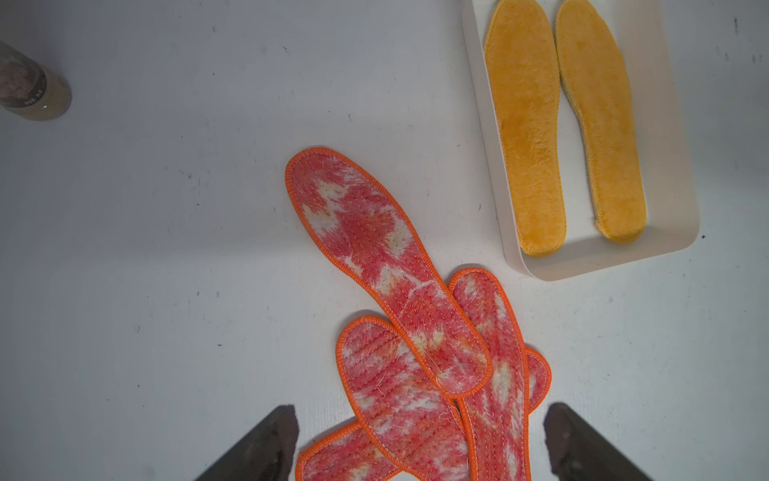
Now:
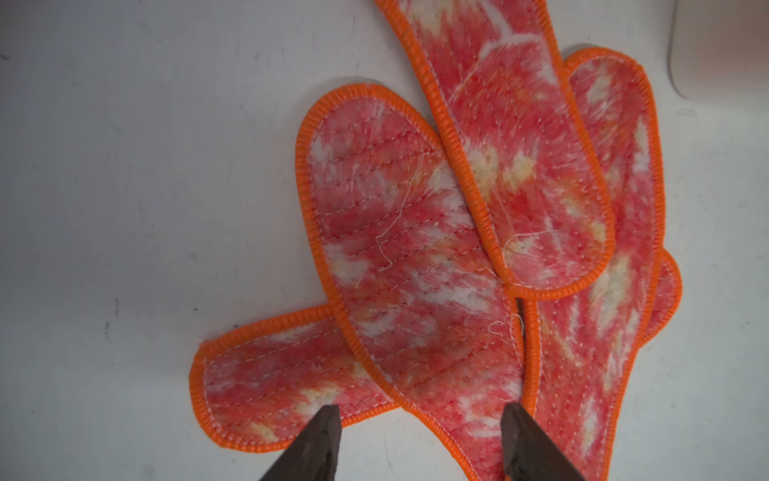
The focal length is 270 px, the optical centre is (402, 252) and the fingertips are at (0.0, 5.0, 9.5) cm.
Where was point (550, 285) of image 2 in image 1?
[463, 390]
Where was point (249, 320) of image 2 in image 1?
[320, 436]
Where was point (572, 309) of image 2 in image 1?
[483, 396]
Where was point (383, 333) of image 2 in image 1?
[386, 431]
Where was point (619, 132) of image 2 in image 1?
[486, 302]
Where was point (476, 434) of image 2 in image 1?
[448, 479]
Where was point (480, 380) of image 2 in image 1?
[442, 446]
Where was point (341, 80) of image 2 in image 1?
[351, 316]
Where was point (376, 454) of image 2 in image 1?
out of view
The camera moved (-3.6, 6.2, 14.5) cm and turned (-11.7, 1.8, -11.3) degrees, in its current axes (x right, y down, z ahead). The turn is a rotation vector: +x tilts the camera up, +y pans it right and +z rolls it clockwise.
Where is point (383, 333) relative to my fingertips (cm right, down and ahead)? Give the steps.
Match in image 1: (386, 431)
Lens distortion: small, but non-square pixels can throw off triangulation
Depth by eye: about 12.7 cm
Right of the camera: about -0.9 cm
Down from the camera: about 3.5 cm
From the fingertips = (right, down, depth) - fingertips = (-0.9, 3.5, 12.7) - (0.0, 5.0, 9.5) = (-0.9, -1.5, 3.2) cm
Would the fingertips close on that exact spot? no
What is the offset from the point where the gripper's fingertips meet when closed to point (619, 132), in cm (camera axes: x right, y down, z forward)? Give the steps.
Match in image 1: (486, 302)
Lens distortion: small
Without the rotation = (486, 302) rotated by (11.7, -1.8, 11.3) degrees = (469, 261)
Parallax in x = 469 - 619 = -150 px
Pixels from centre = 469 - 402 = 67 px
Depth = (focal length * move right - pixels from centre * move ahead) / parallax = (270 * (-3.6) - 67 * 14.5) / (-150) = (-972 - 971.5) / (-150) = -1943.5 / (-150) = 13.0 cm
Right of the camera: about 10.4 cm
Down from the camera: about -5.4 cm
From the fingertips = (right, down, depth) - fingertips = (10.4, -5.4, 13.0) - (0.0, 5.0, 9.5) = (10.4, -10.4, 3.5) cm
Would the fingertips close on that exact spot? no
